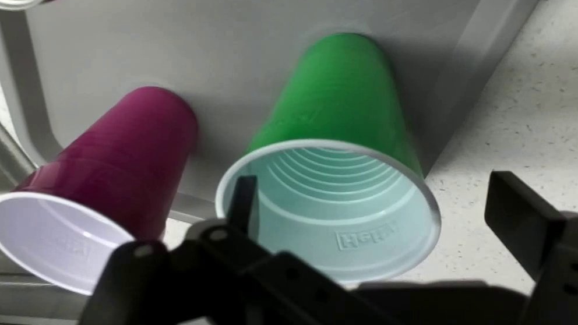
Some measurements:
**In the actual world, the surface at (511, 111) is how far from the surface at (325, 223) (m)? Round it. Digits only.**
0.14

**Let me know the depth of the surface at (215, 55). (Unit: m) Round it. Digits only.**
0.27

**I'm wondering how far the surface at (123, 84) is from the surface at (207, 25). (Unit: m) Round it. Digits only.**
0.09

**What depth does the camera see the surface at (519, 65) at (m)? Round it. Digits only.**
0.24

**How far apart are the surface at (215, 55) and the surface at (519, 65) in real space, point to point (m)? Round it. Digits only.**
0.18

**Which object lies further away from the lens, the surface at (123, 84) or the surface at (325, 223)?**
surface at (123, 84)

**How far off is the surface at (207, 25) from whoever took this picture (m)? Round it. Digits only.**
0.26

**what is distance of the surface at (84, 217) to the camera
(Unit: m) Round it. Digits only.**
0.28

